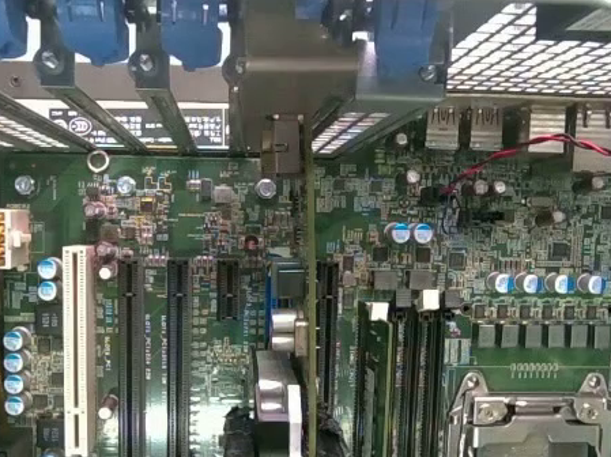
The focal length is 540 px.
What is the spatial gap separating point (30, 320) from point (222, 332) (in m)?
0.081

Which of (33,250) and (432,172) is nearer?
(33,250)

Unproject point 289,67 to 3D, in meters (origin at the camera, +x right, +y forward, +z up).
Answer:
(-0.004, 0.119, 0.035)

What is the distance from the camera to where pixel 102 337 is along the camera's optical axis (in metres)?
0.217

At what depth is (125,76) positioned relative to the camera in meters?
0.119

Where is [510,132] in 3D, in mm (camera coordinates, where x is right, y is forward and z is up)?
(83, 230, 39)

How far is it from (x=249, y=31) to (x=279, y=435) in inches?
3.68

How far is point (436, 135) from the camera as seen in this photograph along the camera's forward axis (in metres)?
0.220

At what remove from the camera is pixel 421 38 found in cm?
10.9

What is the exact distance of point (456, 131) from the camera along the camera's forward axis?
222mm

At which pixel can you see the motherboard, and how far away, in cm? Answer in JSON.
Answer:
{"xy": [173, 206], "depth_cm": 22.2}

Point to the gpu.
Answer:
(278,412)

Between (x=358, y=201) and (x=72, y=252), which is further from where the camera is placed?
(x=358, y=201)

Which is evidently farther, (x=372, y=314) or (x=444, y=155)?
(x=444, y=155)

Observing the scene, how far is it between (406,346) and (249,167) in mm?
101

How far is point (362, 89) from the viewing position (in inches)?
4.77

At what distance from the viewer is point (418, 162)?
23.5cm

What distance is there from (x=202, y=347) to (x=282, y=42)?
14.5 cm

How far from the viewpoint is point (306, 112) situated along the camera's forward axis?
0.470ft
